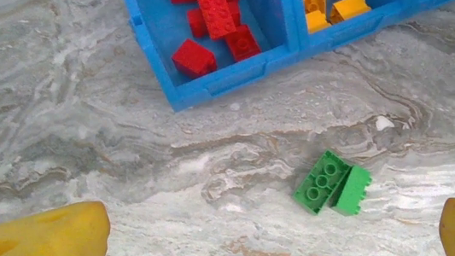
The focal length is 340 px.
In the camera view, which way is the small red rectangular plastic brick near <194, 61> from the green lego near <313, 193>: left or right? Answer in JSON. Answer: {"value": "left"}
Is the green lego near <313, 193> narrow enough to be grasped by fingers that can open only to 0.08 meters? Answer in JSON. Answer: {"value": true}
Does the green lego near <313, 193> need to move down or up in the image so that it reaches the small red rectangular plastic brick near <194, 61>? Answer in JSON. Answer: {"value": "up"}
